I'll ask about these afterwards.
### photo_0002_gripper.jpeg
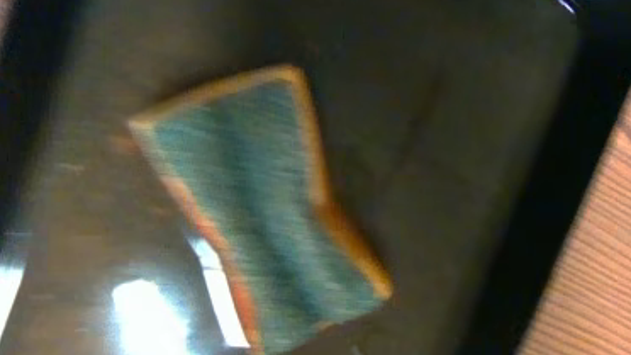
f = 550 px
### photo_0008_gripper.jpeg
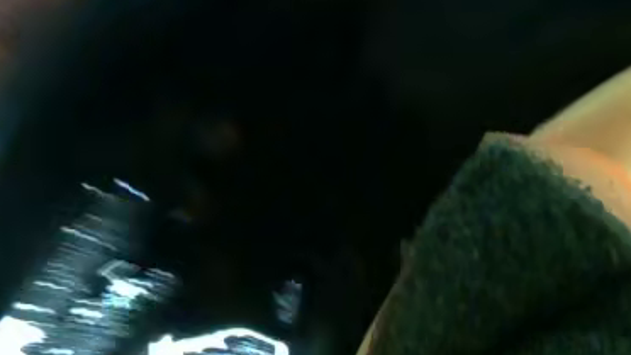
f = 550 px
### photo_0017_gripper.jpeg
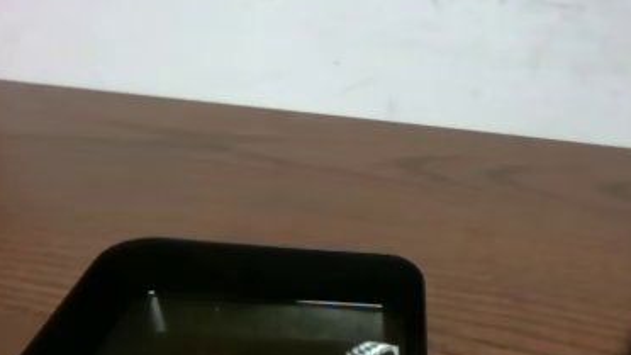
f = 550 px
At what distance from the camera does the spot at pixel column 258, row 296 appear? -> 35.5 cm
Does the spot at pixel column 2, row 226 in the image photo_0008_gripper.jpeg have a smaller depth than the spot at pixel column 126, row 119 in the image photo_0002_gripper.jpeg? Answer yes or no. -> yes
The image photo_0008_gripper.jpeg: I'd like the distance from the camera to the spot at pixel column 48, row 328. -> 10.7 cm
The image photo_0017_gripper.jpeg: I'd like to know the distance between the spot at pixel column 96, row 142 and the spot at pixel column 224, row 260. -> 28.1 cm
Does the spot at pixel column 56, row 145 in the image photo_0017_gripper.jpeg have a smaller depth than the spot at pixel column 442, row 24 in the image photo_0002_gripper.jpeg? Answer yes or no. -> no
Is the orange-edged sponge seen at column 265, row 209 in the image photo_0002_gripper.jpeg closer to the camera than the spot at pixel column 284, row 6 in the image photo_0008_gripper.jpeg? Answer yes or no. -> no
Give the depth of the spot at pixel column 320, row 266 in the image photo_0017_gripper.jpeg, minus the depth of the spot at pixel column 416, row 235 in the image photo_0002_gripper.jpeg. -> 11.7 cm
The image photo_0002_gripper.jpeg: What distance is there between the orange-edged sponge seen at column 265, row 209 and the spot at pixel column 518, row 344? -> 10.4 cm
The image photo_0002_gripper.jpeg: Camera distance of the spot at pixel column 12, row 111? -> 18.4 cm
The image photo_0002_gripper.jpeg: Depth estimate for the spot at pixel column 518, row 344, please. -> 19.3 cm
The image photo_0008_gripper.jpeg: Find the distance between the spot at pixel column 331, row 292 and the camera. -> 10.8 cm
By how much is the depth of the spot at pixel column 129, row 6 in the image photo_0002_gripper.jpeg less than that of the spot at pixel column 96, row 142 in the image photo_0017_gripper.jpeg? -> 36.7 cm
